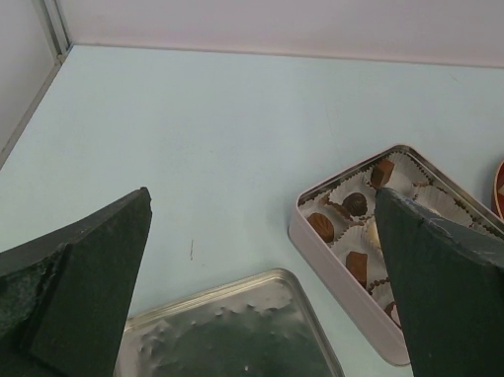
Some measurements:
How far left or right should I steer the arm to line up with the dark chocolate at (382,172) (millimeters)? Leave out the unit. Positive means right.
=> +142
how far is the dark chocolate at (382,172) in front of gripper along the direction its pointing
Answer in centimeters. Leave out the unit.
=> 19
